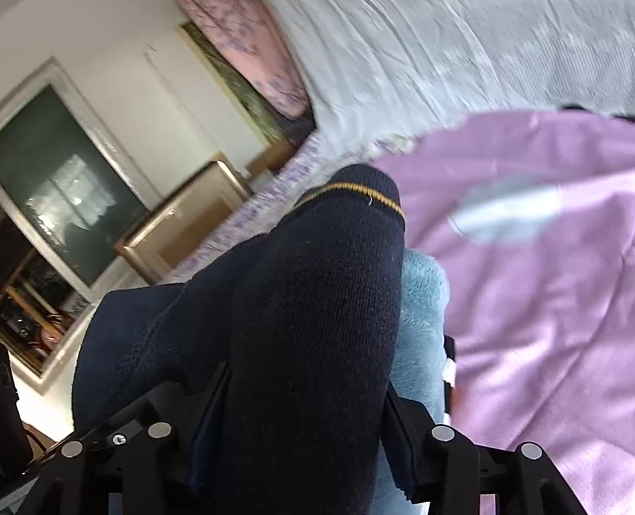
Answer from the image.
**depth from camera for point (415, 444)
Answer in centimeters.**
7.3

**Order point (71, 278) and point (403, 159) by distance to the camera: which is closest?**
point (403, 159)

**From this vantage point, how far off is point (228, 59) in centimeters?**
116.0

